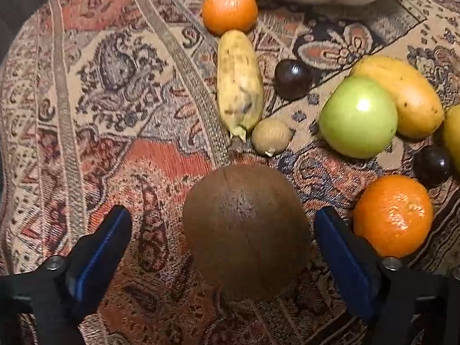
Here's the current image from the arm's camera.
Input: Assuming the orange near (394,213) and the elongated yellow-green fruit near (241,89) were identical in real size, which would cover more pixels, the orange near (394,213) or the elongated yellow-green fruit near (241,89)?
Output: the orange
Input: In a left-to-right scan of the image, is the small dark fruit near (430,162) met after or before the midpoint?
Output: after
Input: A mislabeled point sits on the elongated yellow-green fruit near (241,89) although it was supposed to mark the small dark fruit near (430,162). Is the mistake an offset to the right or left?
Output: left
